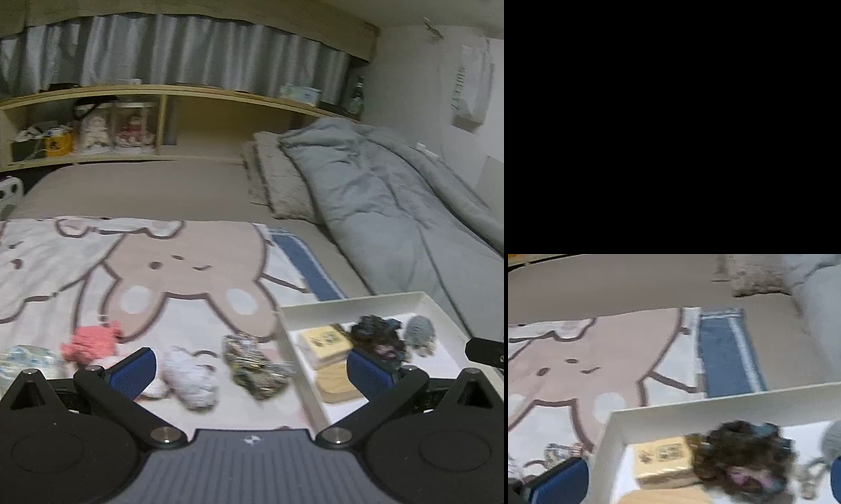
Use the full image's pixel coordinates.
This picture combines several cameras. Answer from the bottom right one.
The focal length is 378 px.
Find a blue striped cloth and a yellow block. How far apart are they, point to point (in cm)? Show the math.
Blue striped cloth: at (727, 355), depth ≈ 56.3 cm
Yellow block: at (663, 461), depth ≈ 36.2 cm
Difference in the image plane ≈ 13.2 cm
Depth difference = 56.3 - 36.2 = 20.1 cm
Total distance = √(difference in the image plane² + depth difference²) = √(13.2² + 20.1²) = 24.0 cm
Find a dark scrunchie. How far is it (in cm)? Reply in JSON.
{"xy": [745, 463], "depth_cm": 33.4}
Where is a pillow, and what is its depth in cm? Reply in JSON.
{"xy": [745, 254], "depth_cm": 81.0}
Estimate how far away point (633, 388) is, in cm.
51.9
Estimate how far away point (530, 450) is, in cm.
43.0
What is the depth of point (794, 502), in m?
0.330
